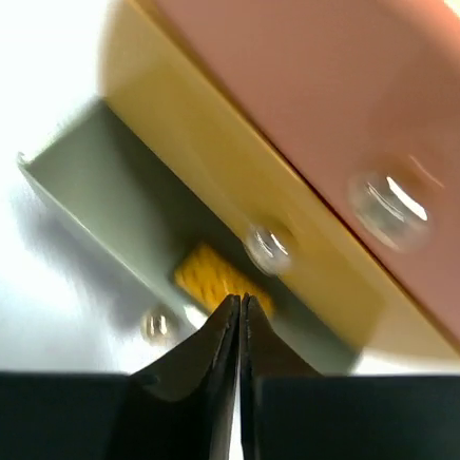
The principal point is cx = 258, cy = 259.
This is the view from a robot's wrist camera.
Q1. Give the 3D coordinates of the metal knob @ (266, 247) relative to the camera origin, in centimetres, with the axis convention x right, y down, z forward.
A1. (0.3, -0.6, 18.8)

